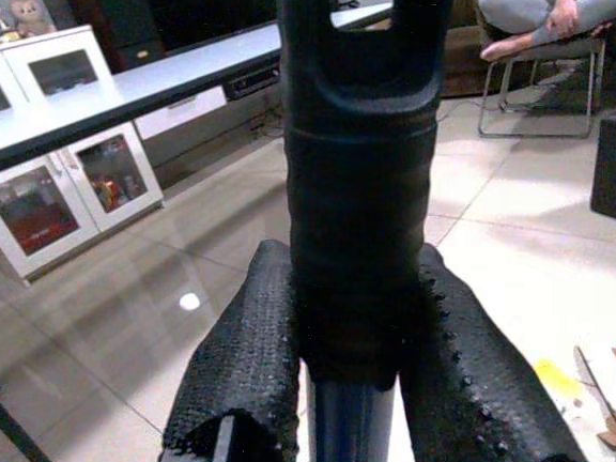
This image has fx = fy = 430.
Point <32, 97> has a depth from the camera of one thousand six hundred seventeen millimetres.
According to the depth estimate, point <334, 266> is sixty-eight millimetres from the camera.
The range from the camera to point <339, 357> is eighty millimetres.
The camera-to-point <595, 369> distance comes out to eight hundred twenty-seven millimetres.
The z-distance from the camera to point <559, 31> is one thousand five hundred ninety-seven millimetres.
